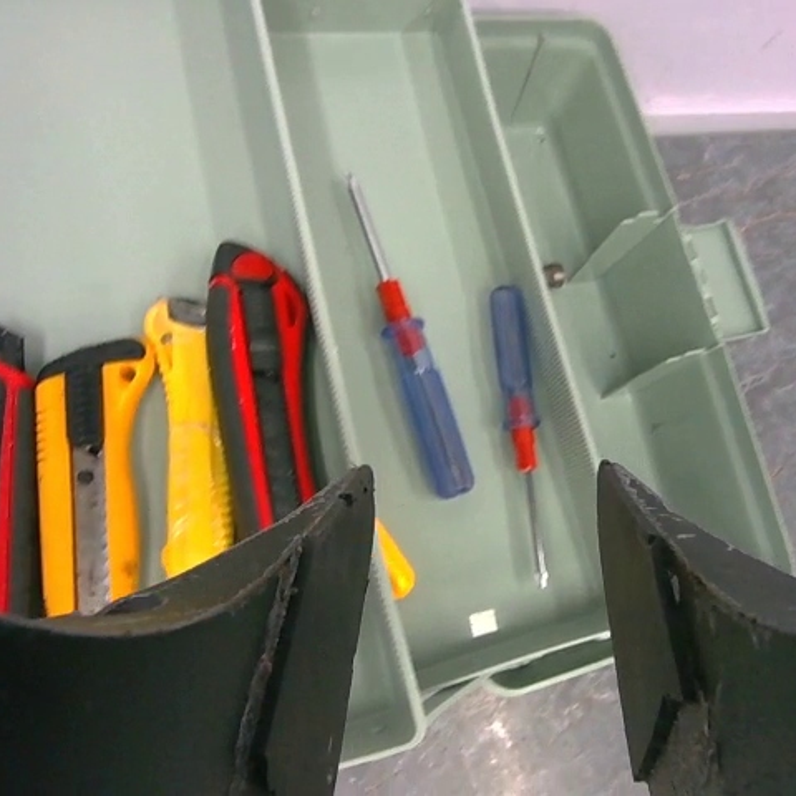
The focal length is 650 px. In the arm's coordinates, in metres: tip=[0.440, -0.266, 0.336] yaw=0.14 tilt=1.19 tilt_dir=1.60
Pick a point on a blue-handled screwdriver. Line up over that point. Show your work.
Blue-handled screwdriver: pixel (435, 423)
Spot straight below the gripper: (391, 549)
Error right in the image ≈ 0.019 m
Error up in the image ≈ 0.062 m
Image right, in the arm's axes = (cos(yaw), sin(yaw)) = (cos(0.14), sin(0.14)) = (0.990, 0.140)
Image up, in the arm's axes = (-sin(yaw), cos(yaw)) = (-0.140, 0.990)
Move = error right · image right + error up · image up = 0.019 · (0.990, 0.140) + 0.062 · (-0.140, 0.990) = (0.010, 0.064) m
Target = tip + move = (0.440, -0.266) + (0.010, 0.064) = (0.450, -0.202) m
Distance to move = √(0.010² + 0.064²) = 0.065 m
Lined up already (within 0.02 m)? 0.065 ≥ 0.02, so no
